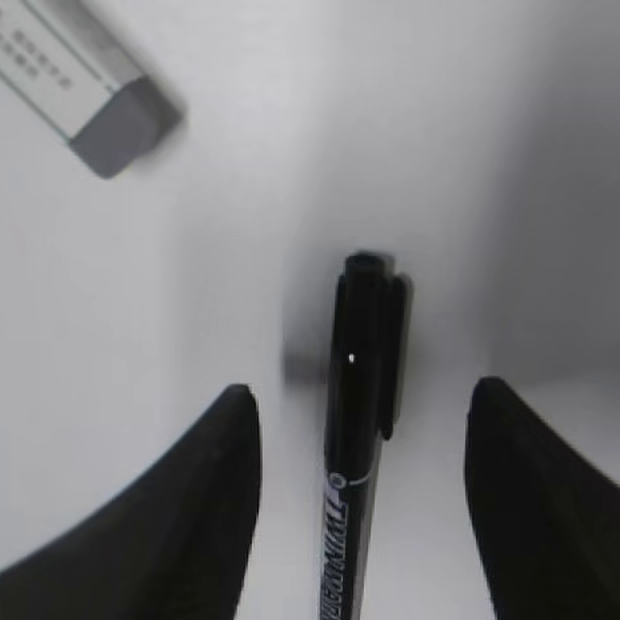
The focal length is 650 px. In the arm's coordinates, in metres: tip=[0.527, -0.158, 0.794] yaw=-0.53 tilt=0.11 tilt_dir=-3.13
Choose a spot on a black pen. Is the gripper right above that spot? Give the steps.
Black pen: pixel (356, 454)
Going straight down, the gripper lands at: (367, 405)
Gap right in the picture ≈ -0.003 m
Gap up in the picture ≈ -0.013 m
Picture right, in the arm's axes = (cos(yaw), sin(yaw)) = (cos(-0.53), sin(-0.53)) = (0.863, -0.506)
Picture up, in the arm's axes = (-sin(yaw), cos(yaw)) = (0.506, 0.863)
Move = gap right × picture right + gap up × picture up = -0.003 × (0.863, -0.506) + (-0.013) × (0.506, 0.863) = (-0.009, -0.010) m
Goal = tip + move = (0.527, -0.158) + (-0.009, -0.010) = (0.518, -0.168) m
Distance to move = √((-0.009)² + (-0.010)²) = 0.013 m
Lined up (within 0.02 m)? 0.013 < 0.02, so yes
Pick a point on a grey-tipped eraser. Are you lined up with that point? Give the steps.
Grey-tipped eraser: pixel (68, 80)
Going straight down, the gripper lands at: (367, 405)
Gap right in the picture ≈ -0.047 m
Gap up in the picture ≈ 0.060 m
Picture right, in the arm's axes = (cos(yaw), sin(yaw)) = (cos(-0.53), sin(-0.53)) = (0.863, -0.506)
Picture up, in the arm's axes = (-sin(yaw), cos(yaw)) = (0.506, 0.863)
Move = gap right × picture right + gap up × picture up = -0.047 × (0.863, -0.506) + 0.060 × (0.506, 0.863) = (-0.010, 0.076) m
Goal = tip + move = (0.527, -0.158) + (-0.010, 0.076) = (0.517, -0.082) m
Distance to move = √((-0.010)² + 0.076²) = 0.077 m
Lined up (within 0.02 m)? 0.077 ≥ 0.02, so no
